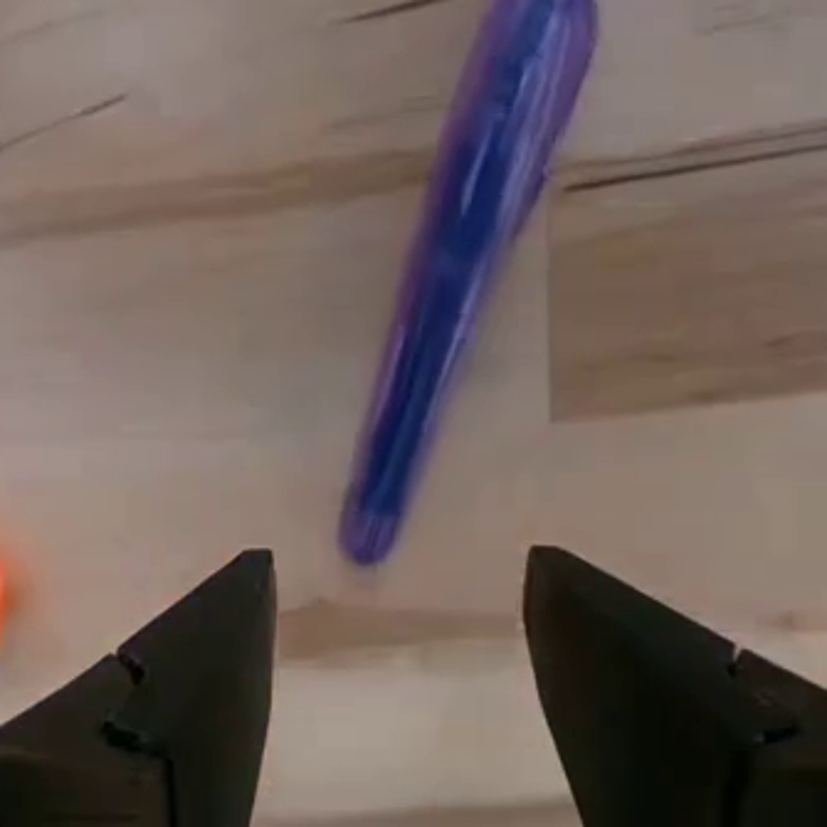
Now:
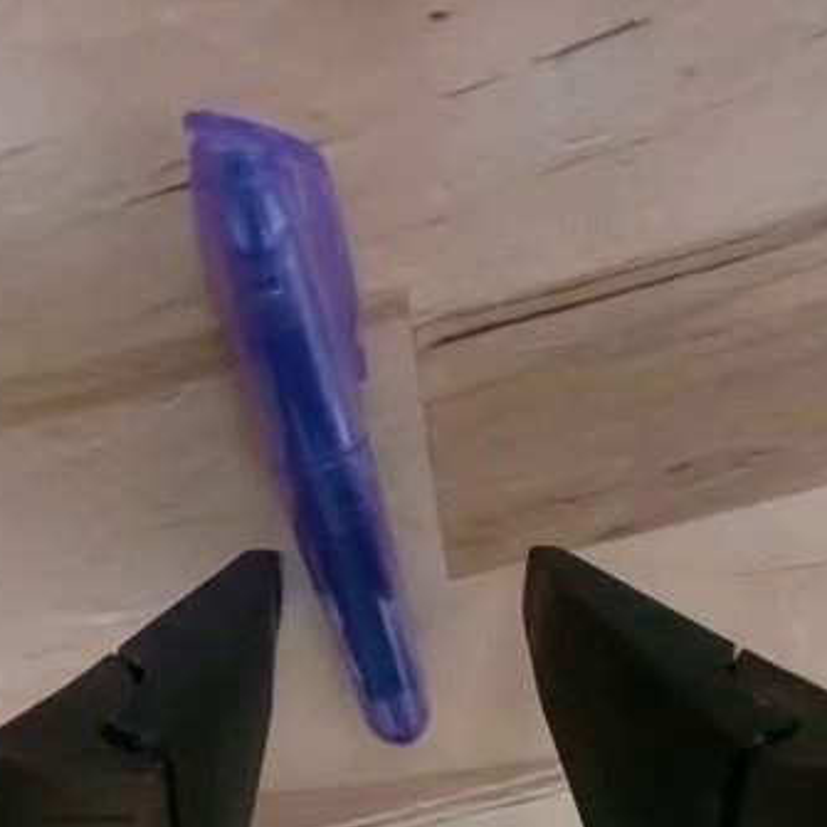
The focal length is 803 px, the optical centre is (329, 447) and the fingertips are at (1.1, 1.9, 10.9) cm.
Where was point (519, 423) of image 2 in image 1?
[634, 276]
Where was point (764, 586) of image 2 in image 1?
out of view
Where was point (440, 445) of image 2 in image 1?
[560, 288]
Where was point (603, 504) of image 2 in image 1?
[699, 367]
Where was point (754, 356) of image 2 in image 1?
out of view
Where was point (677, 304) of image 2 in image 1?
[799, 179]
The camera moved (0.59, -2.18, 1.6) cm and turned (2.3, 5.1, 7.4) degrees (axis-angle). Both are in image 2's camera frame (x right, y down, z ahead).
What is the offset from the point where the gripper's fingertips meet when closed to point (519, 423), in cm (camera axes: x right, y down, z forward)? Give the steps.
Same point in image 1: (634, 276)
Lens distortion: small
Without the rotation = (634, 276) rotated by (-2.3, -5.1, -7.4) degrees = (531, 282)
Shift in y = 282 − 423 = -141 px
Pixels from centre = 282 − 447 = -165 px
Depth = (focal length × move down − pixels from centre × move ahead) / shift = (803 × (-2.18) − (-165) × 1.6) / (-141) = (-1750.54 − (-264)) / (-141) = -1486.54 / (-141) = 10.5 cm
Right of the camera = (x − centre x) × depth / focal length = (519 − 329) × 10.5 / 803 = 2.5 cm
Down from the camera = (y − centre y) × depth / focal length = (423 − 447) × 10.5 / 803 = -0.3 cm
Offset = (right, down, depth) − fingertips = (2.5, -0.3, 10.5) − (1.1, 1.9, 10.9) = (1.4, -2.2, -0.4) cm
Between the fingers? no
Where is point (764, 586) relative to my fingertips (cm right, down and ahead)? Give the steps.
Same point in image 1: out of view, so can't triangulate
Depth by eye ≈ 12.3 cm
Right of the camera = (x − centre x) × depth / focal length = (764 − 329) × 12.3 / 803 = 6.7 cm
Down from the camera = (y − centre y) × depth / focal length = (586 − 447) × 12.3 / 803 = 2.1 cm
Offset = (right, down, depth) − fingertips = (6.7, 2.1, 12.3) − (1.1, 1.9, 10.9) = (5.6, 0.2, 1.4) cm
Between the fingers? no
